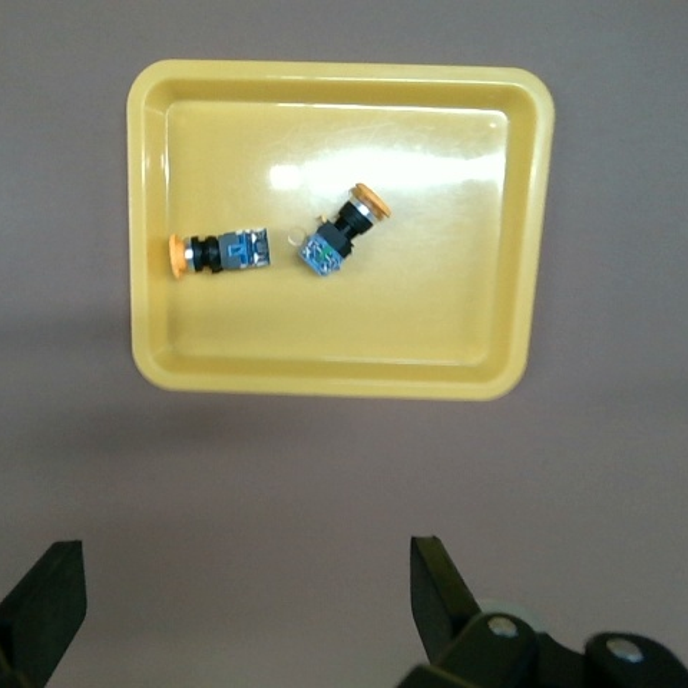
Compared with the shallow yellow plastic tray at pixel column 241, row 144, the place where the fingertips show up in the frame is lower.
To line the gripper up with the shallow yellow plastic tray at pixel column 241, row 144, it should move 22 mm left and 193 mm up.
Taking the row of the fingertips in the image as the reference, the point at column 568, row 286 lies above it.
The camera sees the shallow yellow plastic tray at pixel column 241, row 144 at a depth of 462 mm.
